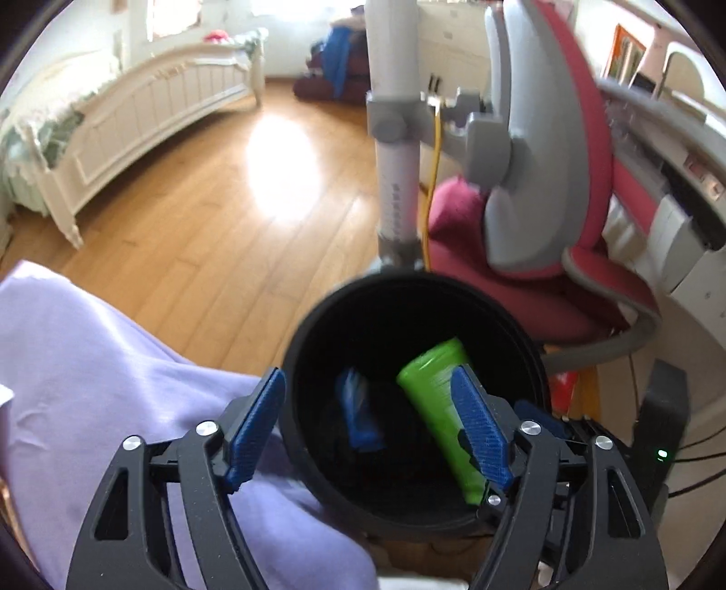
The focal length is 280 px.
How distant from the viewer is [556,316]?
35.0 cm

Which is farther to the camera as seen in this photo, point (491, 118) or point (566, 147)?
point (491, 118)

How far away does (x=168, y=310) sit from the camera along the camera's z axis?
0.69 m

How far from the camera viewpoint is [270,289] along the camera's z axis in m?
0.79

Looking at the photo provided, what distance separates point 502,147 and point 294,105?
2.20 metres

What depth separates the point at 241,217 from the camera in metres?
0.95

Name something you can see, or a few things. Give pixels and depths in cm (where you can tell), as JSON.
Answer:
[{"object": "lilac cloth", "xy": [91, 386]}, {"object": "wooden floor", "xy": [204, 204], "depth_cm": 97.8}]

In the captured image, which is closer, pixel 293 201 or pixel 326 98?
pixel 293 201

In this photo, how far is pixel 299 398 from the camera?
22.6 cm

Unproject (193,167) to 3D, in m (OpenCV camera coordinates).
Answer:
(-0.903, -0.714, 1.143)

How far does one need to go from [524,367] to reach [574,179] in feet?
0.71

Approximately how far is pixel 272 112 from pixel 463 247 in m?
2.03

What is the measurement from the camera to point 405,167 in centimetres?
42.0

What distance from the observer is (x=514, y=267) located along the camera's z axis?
1.128 feet

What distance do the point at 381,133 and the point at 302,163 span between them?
1.05 meters

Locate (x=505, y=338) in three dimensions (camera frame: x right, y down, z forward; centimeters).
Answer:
(16.9, 4.2, 30.6)

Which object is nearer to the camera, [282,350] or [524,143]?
[524,143]

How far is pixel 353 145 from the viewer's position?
1406 millimetres
